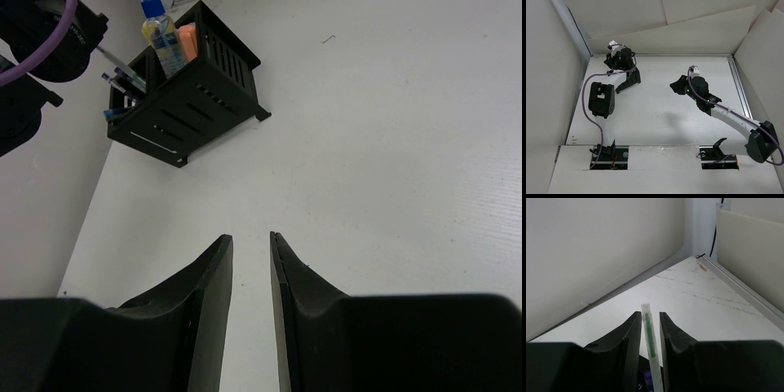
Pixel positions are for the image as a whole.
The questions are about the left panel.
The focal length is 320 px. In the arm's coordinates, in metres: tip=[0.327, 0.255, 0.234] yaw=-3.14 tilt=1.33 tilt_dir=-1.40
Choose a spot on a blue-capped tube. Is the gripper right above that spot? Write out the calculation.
Blue-capped tube: at (159, 33)
Spot straight below the gripper: (383, 288)
Error right in the picture ≈ -0.160 m
Error up in the picture ≈ 0.278 m
Picture right, in the arm's axes = (cos(yaw), sin(yaw)) = (cos(-3.14), sin(-3.14)) = (-1.000, -0.002)
Picture up, in the arm's axes = (-sin(yaw), cos(yaw)) = (0.002, -1.000)
Move = error right × picture right + error up × picture up = -0.160 × (-1.000, -0.002) + 0.278 × (0.002, -1.000) = (0.161, -0.278) m
New position = tip + move = (0.327, 0.255) + (0.161, -0.278) = (0.488, -0.023) m
Length of the move = √(0.161² + (-0.278)²) = 0.321 m
Lined up (within 0.02 m)? 0.321 ≥ 0.02, so no
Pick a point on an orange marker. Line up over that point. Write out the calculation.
Orange marker: at (188, 37)
Spot straight below the gripper: (383, 288)
Error right in the picture ≈ -0.138 m
Error up in the picture ≈ 0.279 m
Picture right, in the arm's axes = (cos(yaw), sin(yaw)) = (cos(-3.14), sin(-3.14)) = (-1.000, -0.002)
Picture up, in the arm's axes = (-sin(yaw), cos(yaw)) = (0.002, -1.000)
Move = error right × picture right + error up × picture up = -0.138 × (-1.000, -0.002) + 0.279 × (0.002, -1.000) = (0.139, -0.279) m
New position = tip + move = (0.327, 0.255) + (0.139, -0.279) = (0.466, -0.024) m
Length of the move = √(0.139² + (-0.279)²) = 0.312 m
Lined up to begin with (within 0.02 m)? 0.312 ≥ 0.02, so no
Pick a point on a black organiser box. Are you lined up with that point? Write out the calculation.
Black organiser box: at (184, 98)
Spot straight below the gripper: (383, 288)
Error right in the picture ≈ -0.171 m
Error up in the picture ≈ 0.226 m
Picture right, in the arm's axes = (cos(yaw), sin(yaw)) = (cos(-3.14), sin(-3.14)) = (-1.000, -0.002)
Picture up, in the arm's axes = (-sin(yaw), cos(yaw)) = (0.002, -1.000)
Move = error right × picture right + error up × picture up = -0.171 × (-1.000, -0.002) + 0.226 × (0.002, -1.000) = (0.171, -0.226) m
New position = tip + move = (0.327, 0.255) + (0.171, -0.226) = (0.498, 0.029) m
Length of the move = √(0.171² + (-0.226)²) = 0.283 m
Lined up (within 0.02 m)? 0.283 ≥ 0.02, so no
